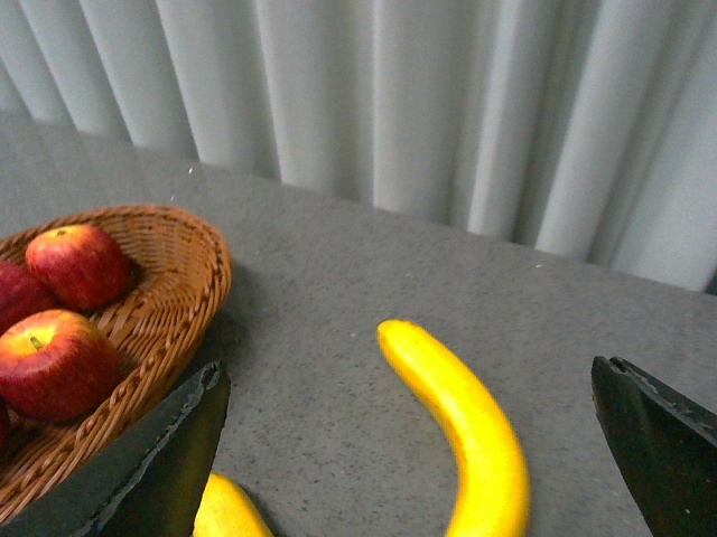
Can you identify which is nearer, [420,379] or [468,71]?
[420,379]

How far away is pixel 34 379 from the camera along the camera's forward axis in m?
0.288

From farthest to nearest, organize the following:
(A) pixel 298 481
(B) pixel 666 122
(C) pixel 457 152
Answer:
(C) pixel 457 152 → (B) pixel 666 122 → (A) pixel 298 481

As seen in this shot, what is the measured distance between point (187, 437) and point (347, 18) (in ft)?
1.597

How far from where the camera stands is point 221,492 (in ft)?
0.823

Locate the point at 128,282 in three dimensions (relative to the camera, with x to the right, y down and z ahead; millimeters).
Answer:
(-226, 8, 435)

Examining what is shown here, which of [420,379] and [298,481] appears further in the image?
[420,379]

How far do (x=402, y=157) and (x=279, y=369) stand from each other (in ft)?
0.888

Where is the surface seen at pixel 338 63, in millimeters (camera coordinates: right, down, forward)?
(-22, -235, 494)

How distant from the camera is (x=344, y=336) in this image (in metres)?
0.393

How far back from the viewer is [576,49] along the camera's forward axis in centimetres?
38.1

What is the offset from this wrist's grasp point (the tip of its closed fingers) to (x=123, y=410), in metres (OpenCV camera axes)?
(-0.143, 0.056, 0.154)

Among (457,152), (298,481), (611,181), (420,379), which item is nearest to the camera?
(298,481)

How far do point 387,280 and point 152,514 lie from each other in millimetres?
390

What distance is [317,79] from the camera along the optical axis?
1.654ft

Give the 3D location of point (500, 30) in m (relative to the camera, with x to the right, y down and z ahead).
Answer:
(0.119, -0.205, 0.372)

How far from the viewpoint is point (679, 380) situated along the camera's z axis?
1.120ft

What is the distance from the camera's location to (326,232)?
532 mm

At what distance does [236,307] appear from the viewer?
1.406 feet

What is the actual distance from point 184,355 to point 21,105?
2.811ft

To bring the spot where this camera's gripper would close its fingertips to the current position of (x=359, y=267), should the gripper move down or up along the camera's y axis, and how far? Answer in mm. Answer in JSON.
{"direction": "up", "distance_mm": 29}

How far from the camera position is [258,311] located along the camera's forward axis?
42.2 cm

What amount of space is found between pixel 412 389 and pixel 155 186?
0.503m

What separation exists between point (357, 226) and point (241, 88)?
235mm

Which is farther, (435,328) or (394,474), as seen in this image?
(435,328)

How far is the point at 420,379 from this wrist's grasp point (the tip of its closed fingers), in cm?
22.1

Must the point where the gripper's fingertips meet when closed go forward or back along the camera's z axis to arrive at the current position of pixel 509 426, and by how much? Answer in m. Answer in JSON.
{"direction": "forward", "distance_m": 0.178}
